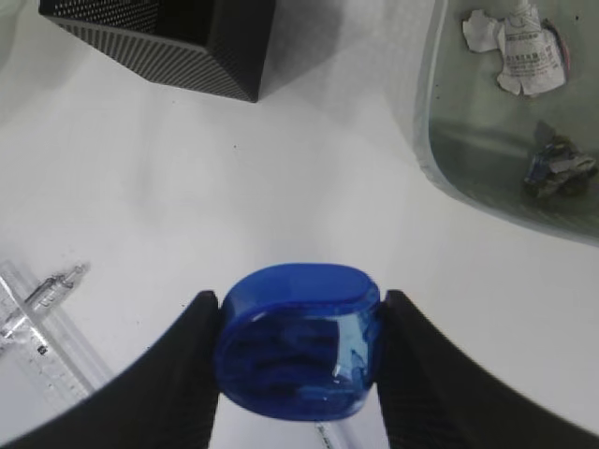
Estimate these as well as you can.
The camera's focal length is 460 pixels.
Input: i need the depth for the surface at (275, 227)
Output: Along the camera's viewing axis, the surface at (275, 227) is 11.3 inches out.
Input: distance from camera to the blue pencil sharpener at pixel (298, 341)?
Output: The distance from the camera to the blue pencil sharpener at pixel (298, 341) is 4.0 inches.
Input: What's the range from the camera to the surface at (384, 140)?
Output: The range from the camera to the surface at (384, 140) is 11.0 inches.
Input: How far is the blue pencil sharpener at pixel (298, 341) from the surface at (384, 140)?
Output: The real-world distance between the blue pencil sharpener at pixel (298, 341) and the surface at (384, 140) is approximately 7.8 inches.
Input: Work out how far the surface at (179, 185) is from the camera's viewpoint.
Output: The z-distance from the camera to the surface at (179, 185) is 11.5 inches.
